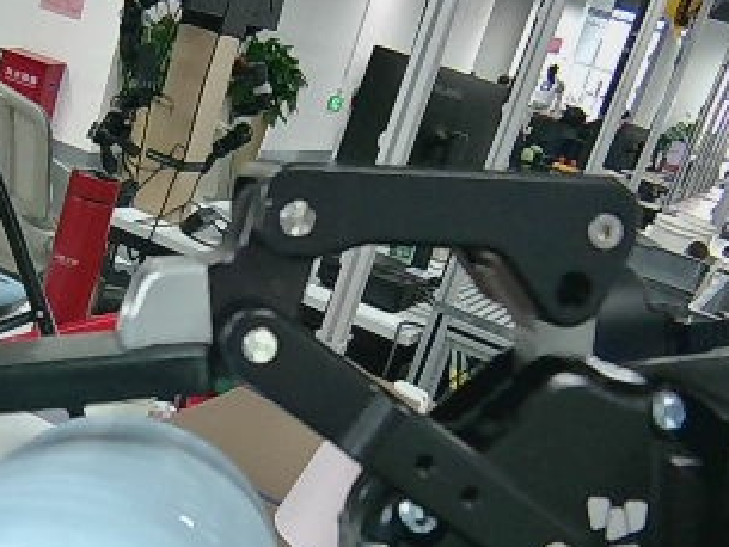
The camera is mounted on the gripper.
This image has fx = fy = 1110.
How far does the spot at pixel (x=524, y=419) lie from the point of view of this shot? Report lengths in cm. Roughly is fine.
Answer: 18 centimetres, roughly.
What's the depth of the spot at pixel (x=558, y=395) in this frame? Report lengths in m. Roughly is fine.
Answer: It's roughly 0.18 metres from the lens.
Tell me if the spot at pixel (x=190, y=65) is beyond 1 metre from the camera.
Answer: Yes
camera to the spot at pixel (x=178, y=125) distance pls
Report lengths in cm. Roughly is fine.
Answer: Close to 219 centimetres.
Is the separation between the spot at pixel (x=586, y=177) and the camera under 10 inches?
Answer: Yes
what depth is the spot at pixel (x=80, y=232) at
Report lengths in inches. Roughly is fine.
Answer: Close to 53 inches.
